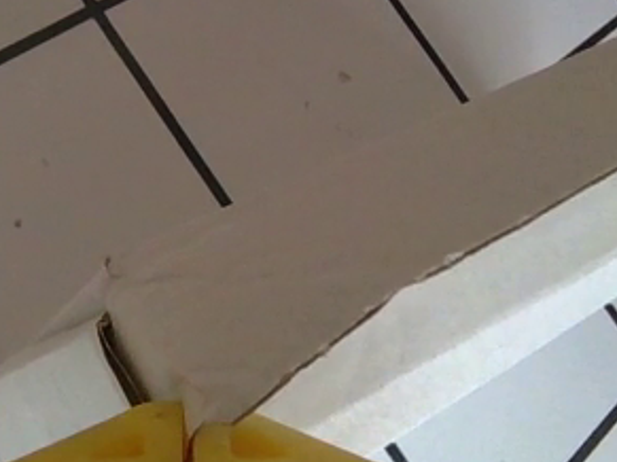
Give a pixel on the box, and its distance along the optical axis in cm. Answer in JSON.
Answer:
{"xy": [495, 219], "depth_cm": 10.9}

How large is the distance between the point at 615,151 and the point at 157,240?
0.475 ft

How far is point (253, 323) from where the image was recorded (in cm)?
9.5

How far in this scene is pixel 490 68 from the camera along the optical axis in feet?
1.020

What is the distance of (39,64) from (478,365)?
162 millimetres

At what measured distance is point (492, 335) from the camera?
11.6 centimetres

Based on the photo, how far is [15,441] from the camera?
0.189 metres

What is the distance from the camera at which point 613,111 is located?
127 millimetres

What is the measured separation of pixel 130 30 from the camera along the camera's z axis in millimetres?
246

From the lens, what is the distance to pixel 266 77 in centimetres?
26.5

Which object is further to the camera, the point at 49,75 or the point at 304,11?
the point at 304,11

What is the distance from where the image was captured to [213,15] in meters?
0.261

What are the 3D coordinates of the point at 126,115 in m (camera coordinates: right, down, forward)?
(-0.053, -0.034, 0.240)

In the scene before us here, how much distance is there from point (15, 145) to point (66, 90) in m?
0.023

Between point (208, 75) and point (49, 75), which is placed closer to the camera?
point (49, 75)

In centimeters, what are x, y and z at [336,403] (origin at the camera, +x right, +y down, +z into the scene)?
(0.3, 1.9, 10.0)

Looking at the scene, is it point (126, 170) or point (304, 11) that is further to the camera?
point (304, 11)

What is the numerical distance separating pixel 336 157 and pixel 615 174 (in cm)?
16.0
